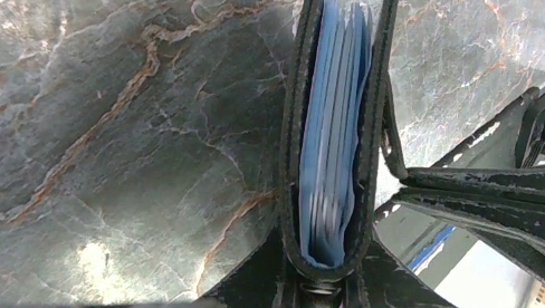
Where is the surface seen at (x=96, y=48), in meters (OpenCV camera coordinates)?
(-0.037, -0.022, 0.106)

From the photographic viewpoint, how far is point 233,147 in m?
0.146

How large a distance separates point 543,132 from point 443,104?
19.0 cm

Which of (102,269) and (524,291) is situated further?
(524,291)

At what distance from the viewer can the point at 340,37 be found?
106mm

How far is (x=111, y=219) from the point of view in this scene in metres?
0.126

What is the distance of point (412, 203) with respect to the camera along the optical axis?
149mm

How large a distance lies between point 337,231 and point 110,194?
6.1 cm

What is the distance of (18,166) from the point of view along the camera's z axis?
105mm

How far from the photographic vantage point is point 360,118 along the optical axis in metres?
0.097

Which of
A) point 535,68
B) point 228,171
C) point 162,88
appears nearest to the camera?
point 162,88

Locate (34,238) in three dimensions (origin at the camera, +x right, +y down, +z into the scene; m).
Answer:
(-0.052, 0.019, 0.113)

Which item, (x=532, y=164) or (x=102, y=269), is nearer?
(x=102, y=269)

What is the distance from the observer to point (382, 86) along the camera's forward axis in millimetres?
99

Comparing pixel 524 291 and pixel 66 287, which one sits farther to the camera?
pixel 524 291

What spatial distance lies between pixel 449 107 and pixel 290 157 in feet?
0.601

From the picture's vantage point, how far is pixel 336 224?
0.293ft

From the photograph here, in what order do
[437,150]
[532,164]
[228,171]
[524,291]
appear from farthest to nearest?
[524,291] > [532,164] > [437,150] > [228,171]

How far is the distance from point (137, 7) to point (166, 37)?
0.033 feet

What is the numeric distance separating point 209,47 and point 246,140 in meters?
0.034

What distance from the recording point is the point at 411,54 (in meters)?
0.200

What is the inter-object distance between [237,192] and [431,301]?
3.45 inches

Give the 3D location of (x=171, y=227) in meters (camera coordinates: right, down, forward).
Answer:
(-0.028, 0.021, 0.141)
